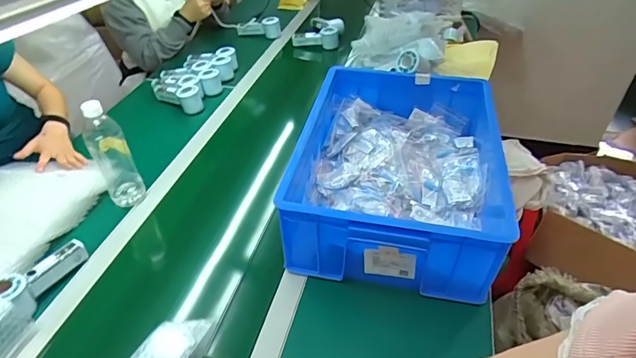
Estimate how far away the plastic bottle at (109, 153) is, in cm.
81.3
